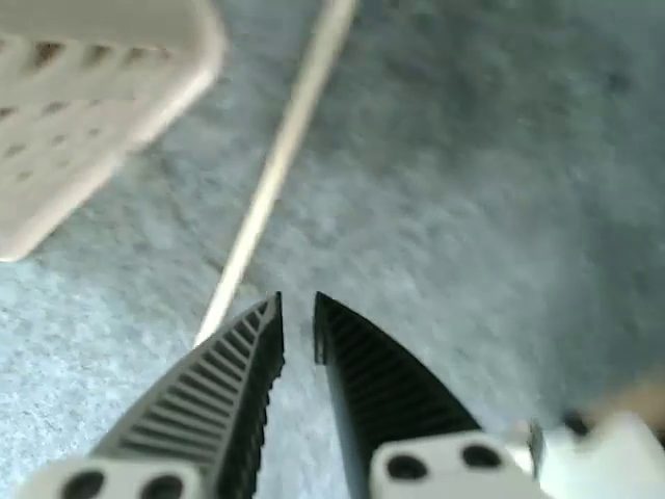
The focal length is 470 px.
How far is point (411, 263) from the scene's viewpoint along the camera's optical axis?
167 millimetres

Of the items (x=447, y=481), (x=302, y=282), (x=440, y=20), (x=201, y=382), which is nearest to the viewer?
(x=447, y=481)

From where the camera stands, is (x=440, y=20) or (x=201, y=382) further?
(x=440, y=20)

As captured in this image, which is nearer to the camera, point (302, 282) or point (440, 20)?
point (440, 20)

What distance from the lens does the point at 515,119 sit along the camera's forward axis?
0.149 m

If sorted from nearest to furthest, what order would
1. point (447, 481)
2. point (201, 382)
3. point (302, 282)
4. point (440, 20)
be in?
point (447, 481) → point (201, 382) → point (440, 20) → point (302, 282)

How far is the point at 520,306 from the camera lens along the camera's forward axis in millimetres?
167

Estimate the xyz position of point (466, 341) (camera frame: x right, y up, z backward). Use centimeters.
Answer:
(5.0, -3.3, -17.4)

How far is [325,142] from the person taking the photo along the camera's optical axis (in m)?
0.159

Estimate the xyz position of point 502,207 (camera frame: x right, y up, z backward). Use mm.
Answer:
(57, 15, -157)

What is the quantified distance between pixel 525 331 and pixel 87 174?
0.168 meters

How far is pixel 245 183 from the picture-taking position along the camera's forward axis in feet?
0.547

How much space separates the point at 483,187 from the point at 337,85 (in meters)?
0.059

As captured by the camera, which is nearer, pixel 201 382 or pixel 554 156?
pixel 201 382

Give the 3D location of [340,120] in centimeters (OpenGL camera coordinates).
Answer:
(0.3, 4.4, -15.7)

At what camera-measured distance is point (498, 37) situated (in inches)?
5.64

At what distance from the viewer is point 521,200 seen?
0.510 feet

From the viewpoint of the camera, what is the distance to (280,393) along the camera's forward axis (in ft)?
0.628

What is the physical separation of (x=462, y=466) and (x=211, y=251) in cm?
12.8

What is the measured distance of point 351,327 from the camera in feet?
0.376

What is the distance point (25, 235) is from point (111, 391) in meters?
0.074

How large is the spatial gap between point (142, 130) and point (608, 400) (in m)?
0.194

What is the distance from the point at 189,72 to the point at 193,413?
0.115m
